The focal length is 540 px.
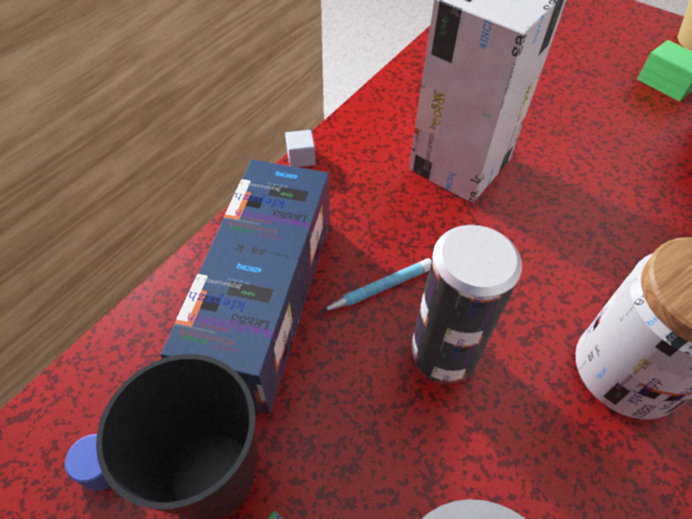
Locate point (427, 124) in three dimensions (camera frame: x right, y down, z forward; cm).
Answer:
(7.5, -12.3, 49.8)

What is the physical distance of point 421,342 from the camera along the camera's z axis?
394 millimetres

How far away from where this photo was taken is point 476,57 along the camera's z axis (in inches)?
16.53

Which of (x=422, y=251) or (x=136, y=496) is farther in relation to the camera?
(x=422, y=251)

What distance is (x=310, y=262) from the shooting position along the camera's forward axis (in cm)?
44.8

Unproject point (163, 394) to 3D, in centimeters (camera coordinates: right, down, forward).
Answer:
(-11.3, 8.3, 33.6)

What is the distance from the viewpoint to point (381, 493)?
0.374 m

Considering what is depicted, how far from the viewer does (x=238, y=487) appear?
318 mm

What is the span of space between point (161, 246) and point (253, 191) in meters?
0.668

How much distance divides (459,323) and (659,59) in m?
0.473

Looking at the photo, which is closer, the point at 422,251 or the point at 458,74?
the point at 458,74

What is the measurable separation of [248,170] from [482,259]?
222 millimetres

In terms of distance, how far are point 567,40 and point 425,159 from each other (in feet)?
1.046

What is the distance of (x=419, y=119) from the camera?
0.500m

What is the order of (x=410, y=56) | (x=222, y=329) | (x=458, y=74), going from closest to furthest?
(x=222, y=329)
(x=458, y=74)
(x=410, y=56)

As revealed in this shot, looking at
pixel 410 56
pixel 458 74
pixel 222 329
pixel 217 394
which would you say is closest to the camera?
pixel 217 394

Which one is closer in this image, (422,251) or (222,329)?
(222,329)

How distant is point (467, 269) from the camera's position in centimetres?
32.0

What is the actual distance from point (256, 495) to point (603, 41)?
2.192 feet

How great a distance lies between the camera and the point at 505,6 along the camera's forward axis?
40.3cm

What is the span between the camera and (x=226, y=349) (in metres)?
0.360

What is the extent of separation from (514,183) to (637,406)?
243mm

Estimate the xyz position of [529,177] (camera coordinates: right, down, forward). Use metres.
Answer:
(0.186, -0.083, 0.551)
